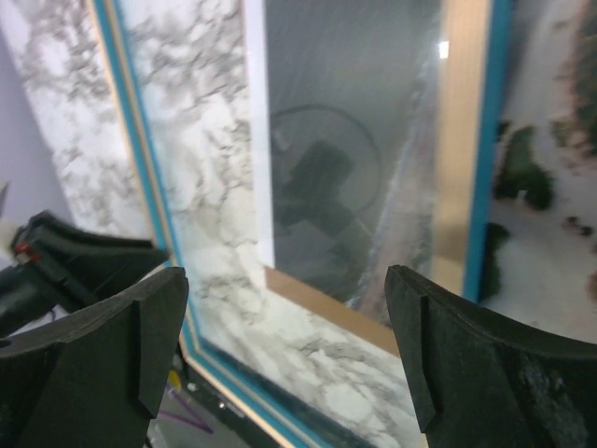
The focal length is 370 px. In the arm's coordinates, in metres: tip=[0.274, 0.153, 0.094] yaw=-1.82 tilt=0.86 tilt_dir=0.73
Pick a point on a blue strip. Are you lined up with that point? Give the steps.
Blue strip: at (494, 51)
Spot straight below the gripper: (385, 219)
Offset right in the image ≈ 0.043 m
Offset up in the image ≈ 0.082 m
Image right, in the arm's axes = (cos(yaw), sin(yaw)) = (cos(-1.82), sin(-1.82)) = (-0.247, -0.969)
Image up, in the arm's axes = (-sin(yaw), cos(yaw)) = (0.969, -0.247)
Move = offset right × image right + offset up × image up = 0.043 × (-0.247, -0.969) + 0.082 × (0.969, -0.247) = (0.069, -0.062) m
Target = tip + move = (0.274, 0.153) + (0.069, -0.062) = (0.343, 0.091) m
Distance to move = √(0.069² + (-0.062)²) = 0.093 m
Lined up (within 0.02 m)? 0.093 ≥ 0.02, so no
